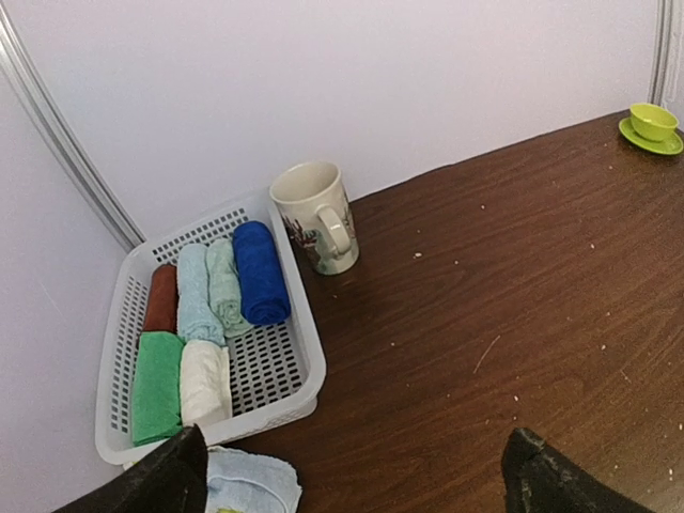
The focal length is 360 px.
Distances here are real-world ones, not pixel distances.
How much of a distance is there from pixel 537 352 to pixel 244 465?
1.047 feet

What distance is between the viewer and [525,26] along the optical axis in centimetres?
47.5

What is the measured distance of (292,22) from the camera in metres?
0.404

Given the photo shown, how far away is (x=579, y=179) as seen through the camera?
1.697 ft

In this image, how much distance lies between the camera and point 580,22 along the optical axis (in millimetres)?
483

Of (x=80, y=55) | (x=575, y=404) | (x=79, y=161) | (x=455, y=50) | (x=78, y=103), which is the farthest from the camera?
(x=455, y=50)

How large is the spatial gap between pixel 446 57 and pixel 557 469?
57.8 cm

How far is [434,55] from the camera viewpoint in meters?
0.483

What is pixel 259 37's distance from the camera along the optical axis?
40.5 centimetres

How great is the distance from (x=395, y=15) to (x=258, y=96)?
23.3 centimetres

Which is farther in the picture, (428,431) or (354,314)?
(354,314)

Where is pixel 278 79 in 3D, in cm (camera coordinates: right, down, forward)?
(-10.2, -26.3, 45.2)

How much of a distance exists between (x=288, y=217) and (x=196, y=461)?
364 mm

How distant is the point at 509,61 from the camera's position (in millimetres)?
515

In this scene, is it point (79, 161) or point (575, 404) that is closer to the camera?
point (575, 404)

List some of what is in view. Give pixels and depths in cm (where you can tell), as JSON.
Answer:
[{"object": "mug", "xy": [315, 217], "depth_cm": 41.8}, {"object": "white basket", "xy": [305, 369]}]

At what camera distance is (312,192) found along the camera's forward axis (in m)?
0.475

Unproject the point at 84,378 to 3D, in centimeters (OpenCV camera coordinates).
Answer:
(-30.5, 12.8, 32.1)
